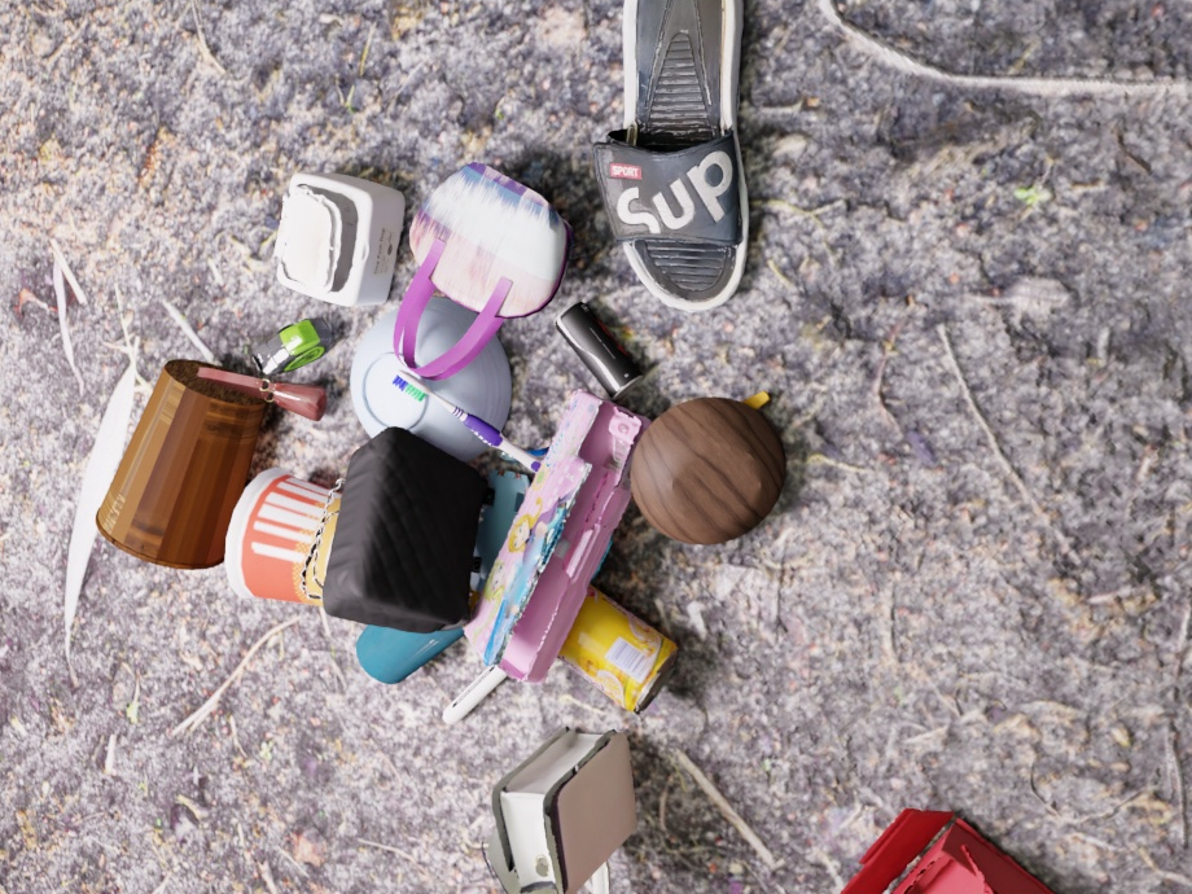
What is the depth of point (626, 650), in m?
0.943
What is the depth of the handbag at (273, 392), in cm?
109.7
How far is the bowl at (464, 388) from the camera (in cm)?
102.4
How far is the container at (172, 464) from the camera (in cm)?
114.3
